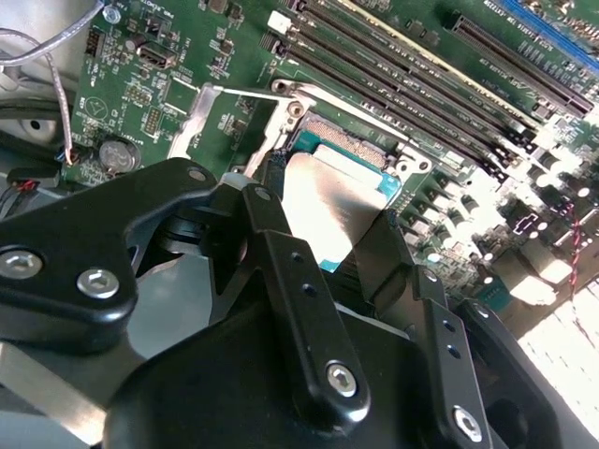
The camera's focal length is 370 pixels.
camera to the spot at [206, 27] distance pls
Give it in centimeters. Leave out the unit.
18.0
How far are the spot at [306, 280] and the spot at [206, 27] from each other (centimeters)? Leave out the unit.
15.4
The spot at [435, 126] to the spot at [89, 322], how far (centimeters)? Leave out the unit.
19.4
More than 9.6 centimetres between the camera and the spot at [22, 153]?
Yes.
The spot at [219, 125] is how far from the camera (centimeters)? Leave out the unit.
20.7
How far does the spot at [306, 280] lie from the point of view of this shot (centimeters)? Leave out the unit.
8.2
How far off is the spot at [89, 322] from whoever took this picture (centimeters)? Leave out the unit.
5.8
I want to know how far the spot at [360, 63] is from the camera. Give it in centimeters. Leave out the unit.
18.5
